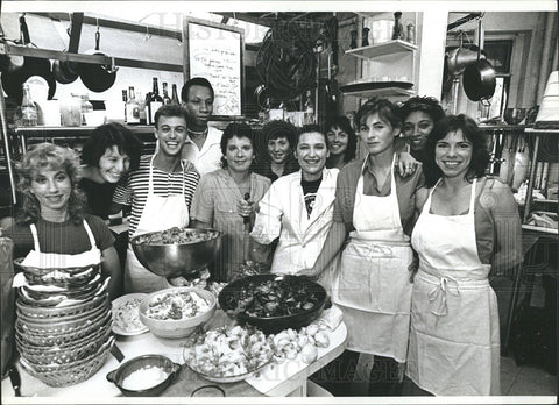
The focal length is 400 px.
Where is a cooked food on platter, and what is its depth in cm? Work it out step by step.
Location: (228, 353)
Opposite edges: (184, 359), (271, 348)
Apparent size = sqrt((271 - 184)^2 + (359 - 348)^2) = 88 px
Actual size: about 31.4 cm
Distance = focal length * actual size / apparent size = 400 * 31.4 / 88 = 142.7 cm
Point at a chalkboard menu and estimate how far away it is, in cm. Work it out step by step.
Location: (216, 62)
Opposite edges: (200, 20), (236, 115)
Apparent size = sqrt((236 - 200)^2 + (115 - 20)^2) = 102 px
Actual size: about 72.6 cm
Distance = focal length * actual size / apparent size = 400 * 72.6 / 102 = 284.7 cm
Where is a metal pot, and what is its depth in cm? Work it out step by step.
Location: (479, 76)
Opposite edges: (479, 100), (480, 20)
Apparent size = sqrt((480 - 479)^2 + (100 - 20)^2) = 80 px
Actual size: about 51.6 cm
Distance = focal length * actual size / apparent size = 400 * 51.6 / 80 = 258.0 cm
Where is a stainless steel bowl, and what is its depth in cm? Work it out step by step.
Location: (177, 254)
Opposite edges: (138, 258), (218, 248)
Apparent size = sqrt((218 - 138)^2 + (258 - 248)^2) = 81 px
Actual size: about 32.2 cm
Distance = focal length * actual size / apparent size = 400 * 32.2 / 81 = 159.0 cm
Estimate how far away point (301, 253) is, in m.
2.252
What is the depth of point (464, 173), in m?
1.908
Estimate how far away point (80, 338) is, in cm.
132.7
